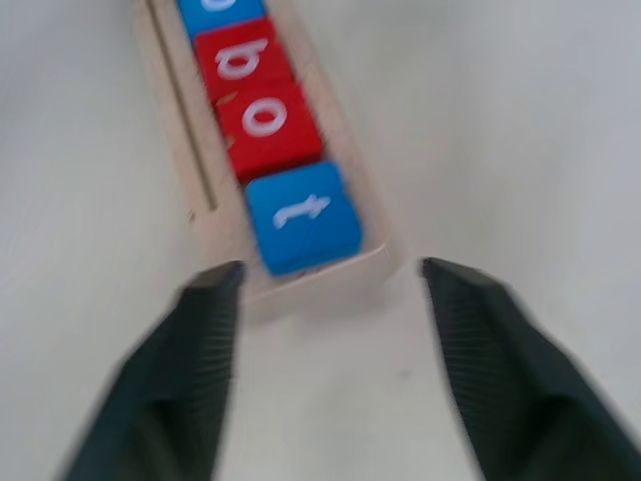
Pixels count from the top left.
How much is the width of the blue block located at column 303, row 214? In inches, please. It's about 1.2 in across.
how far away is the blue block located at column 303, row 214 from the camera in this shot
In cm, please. 11.6 cm.
